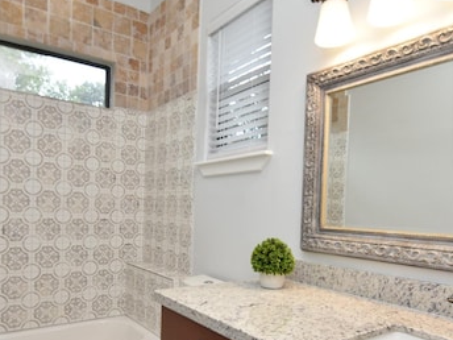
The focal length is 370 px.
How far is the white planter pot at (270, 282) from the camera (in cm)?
145.0
